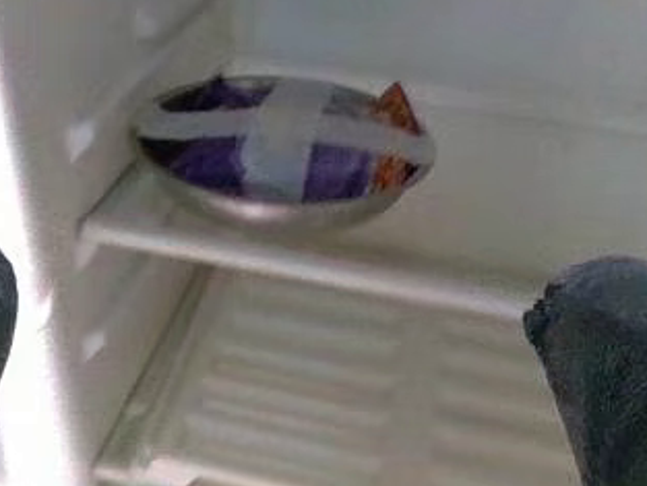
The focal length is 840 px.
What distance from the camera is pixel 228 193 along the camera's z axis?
420 mm

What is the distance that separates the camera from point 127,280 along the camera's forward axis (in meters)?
0.455

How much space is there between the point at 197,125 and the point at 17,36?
16.1cm

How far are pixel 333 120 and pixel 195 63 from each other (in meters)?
0.115

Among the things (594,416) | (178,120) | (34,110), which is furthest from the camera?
(178,120)

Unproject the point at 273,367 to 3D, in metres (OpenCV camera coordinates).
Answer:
(-0.036, 0.085, 0.573)

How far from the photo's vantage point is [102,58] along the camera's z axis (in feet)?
1.248

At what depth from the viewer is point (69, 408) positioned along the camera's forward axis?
0.403 meters

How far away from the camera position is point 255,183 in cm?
42.7

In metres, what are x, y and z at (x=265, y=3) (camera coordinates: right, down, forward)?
(-0.043, -0.174, 0.597)

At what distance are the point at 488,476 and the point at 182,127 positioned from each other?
273 millimetres

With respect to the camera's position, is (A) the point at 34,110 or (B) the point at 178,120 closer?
(A) the point at 34,110

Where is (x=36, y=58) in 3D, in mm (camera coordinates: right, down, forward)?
(-112, -72, 310)

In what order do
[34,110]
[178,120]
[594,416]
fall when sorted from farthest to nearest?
[178,120], [34,110], [594,416]

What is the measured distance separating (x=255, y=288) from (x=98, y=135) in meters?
0.272

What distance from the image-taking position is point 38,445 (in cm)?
38.7

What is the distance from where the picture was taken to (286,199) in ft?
1.378

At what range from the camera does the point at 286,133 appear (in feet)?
1.472

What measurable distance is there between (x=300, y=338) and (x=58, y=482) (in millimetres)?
229

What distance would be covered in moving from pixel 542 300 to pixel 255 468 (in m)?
0.416

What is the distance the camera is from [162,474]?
1.633ft
